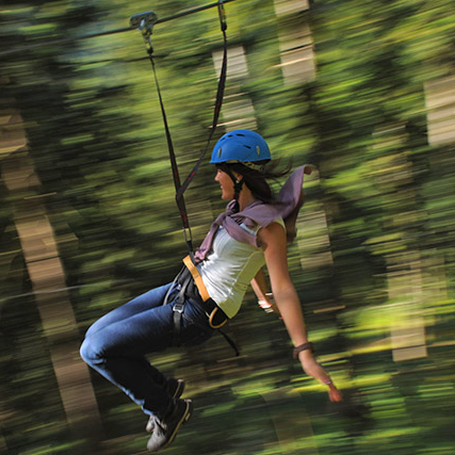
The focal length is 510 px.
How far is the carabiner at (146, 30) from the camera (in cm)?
257.2
